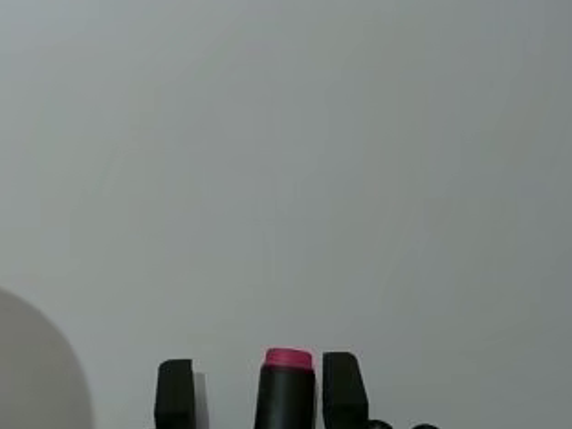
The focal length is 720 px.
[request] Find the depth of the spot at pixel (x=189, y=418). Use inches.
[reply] 6.2 in.
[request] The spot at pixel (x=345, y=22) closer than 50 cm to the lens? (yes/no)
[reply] Yes.
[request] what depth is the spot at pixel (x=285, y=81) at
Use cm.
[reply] 24.5 cm.
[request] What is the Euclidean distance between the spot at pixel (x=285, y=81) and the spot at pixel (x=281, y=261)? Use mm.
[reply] 65 mm.
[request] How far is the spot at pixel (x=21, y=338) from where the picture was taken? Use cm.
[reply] 20.2 cm.
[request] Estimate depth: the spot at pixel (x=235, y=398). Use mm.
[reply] 198 mm.
